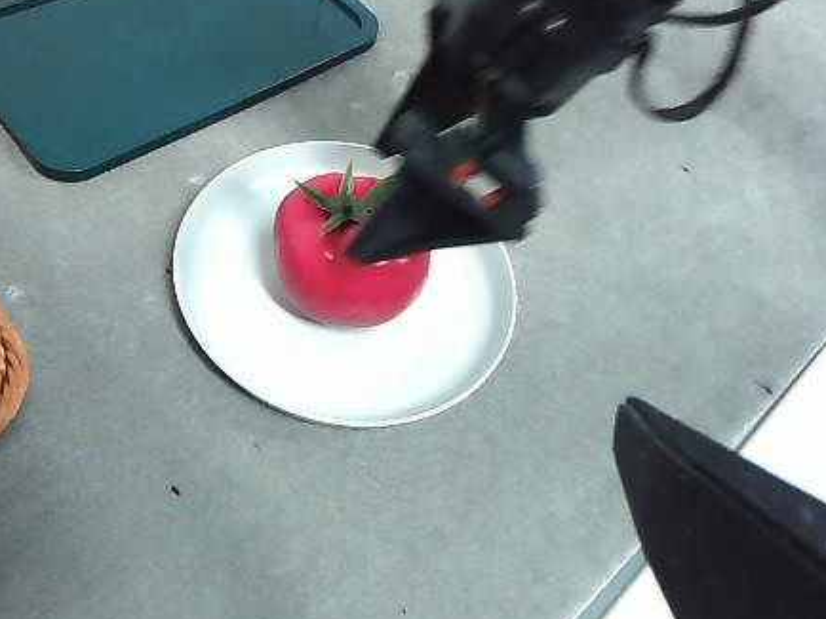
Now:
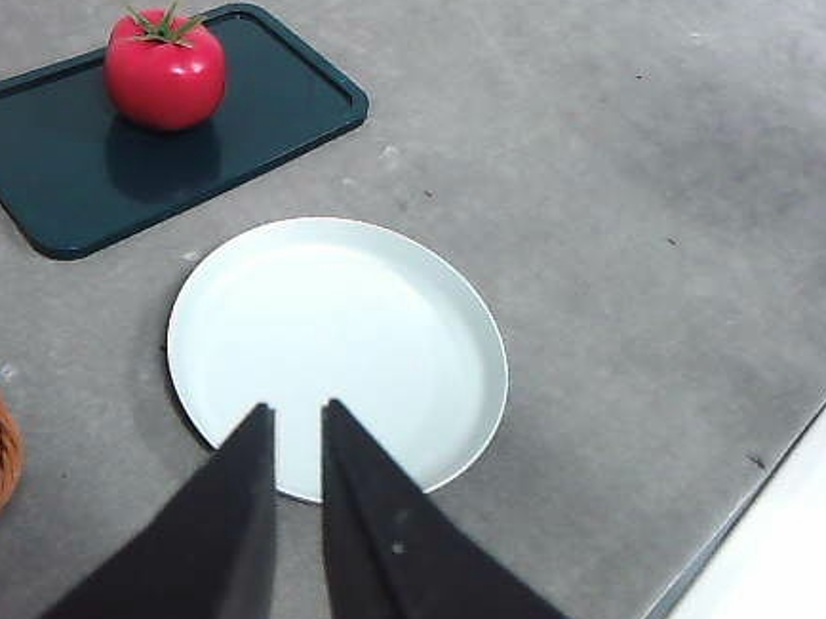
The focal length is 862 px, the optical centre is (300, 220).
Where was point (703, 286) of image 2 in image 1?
[716, 214]
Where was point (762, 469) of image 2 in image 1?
[769, 395]
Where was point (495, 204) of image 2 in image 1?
hidden
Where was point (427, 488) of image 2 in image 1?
[433, 410]
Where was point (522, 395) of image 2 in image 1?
[530, 320]
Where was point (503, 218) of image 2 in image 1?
hidden
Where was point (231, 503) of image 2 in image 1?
on the gripper
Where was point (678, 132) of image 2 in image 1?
[696, 58]
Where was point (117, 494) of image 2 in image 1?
[123, 413]
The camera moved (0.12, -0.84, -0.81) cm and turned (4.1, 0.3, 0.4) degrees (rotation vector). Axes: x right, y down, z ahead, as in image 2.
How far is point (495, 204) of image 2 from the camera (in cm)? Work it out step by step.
In image 1: hidden, so can't triangulate
Depth: about 59.0 cm
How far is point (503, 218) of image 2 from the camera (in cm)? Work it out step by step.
In image 1: hidden, so can't triangulate
Depth: about 58.2 cm
